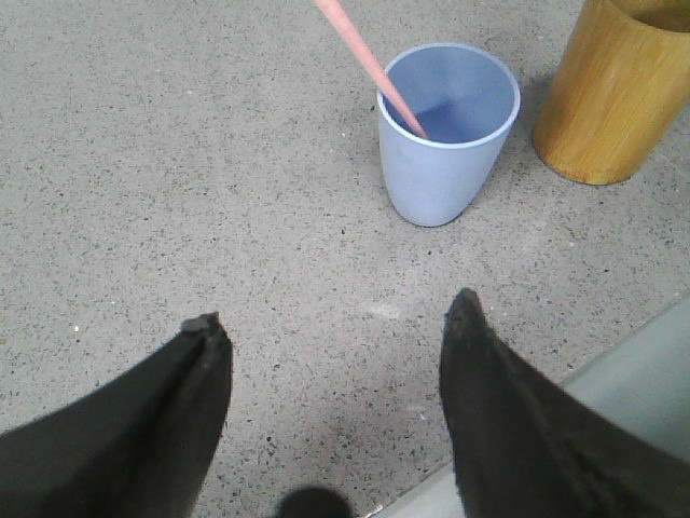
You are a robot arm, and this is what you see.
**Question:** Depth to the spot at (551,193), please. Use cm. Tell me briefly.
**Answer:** About 38.2 cm from the camera.

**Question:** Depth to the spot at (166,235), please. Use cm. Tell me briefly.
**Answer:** About 37.7 cm from the camera.

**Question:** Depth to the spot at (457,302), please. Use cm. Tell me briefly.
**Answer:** About 11.7 cm from the camera.

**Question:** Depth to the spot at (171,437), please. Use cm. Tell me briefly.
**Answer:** About 8.4 cm from the camera.

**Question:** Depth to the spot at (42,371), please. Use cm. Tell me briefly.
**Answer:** About 33.0 cm from the camera.

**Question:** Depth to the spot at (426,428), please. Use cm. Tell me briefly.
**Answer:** About 30.5 cm from the camera.

